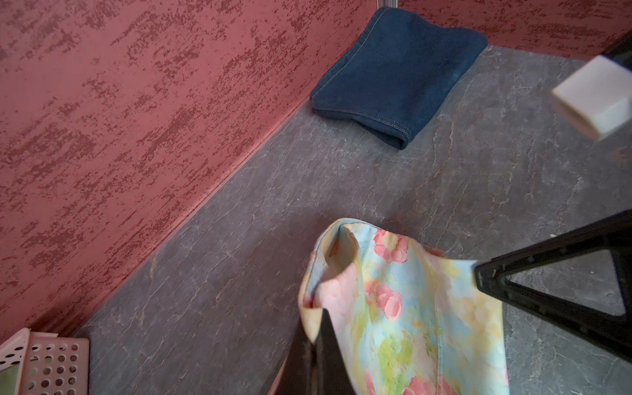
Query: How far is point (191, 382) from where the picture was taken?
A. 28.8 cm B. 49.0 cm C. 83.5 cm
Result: A
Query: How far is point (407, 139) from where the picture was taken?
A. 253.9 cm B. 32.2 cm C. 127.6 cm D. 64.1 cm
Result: B
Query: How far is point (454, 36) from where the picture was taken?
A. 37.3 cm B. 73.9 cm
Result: A
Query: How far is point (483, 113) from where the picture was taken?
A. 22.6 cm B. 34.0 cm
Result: B
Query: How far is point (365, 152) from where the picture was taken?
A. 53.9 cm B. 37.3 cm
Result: B
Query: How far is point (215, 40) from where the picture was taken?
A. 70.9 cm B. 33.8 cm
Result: B
